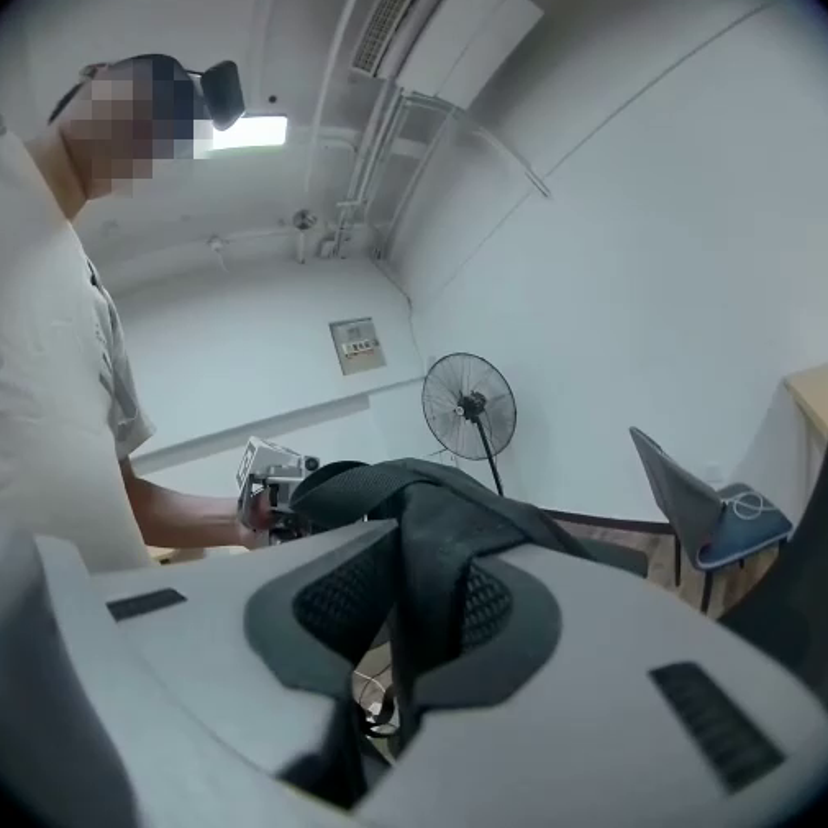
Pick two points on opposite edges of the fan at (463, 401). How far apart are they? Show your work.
Actual span ≈ 77.6 cm
Endpoints: (428, 371), (509, 442)
Span in the image = √((509 - 428)² + (442 - 371)²) = 108 px
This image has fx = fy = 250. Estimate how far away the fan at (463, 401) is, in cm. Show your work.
Distance = focal length · actual span / span in the image = 250 · 77.6 / 108 = 179.6 cm
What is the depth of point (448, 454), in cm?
253.8
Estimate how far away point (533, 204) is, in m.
1.183
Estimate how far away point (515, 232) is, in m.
1.363
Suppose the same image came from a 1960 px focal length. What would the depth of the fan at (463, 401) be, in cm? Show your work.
Distance = focal length · actual span / span in the image = 1960 · 77.6 / 108 = 1408.3 cm
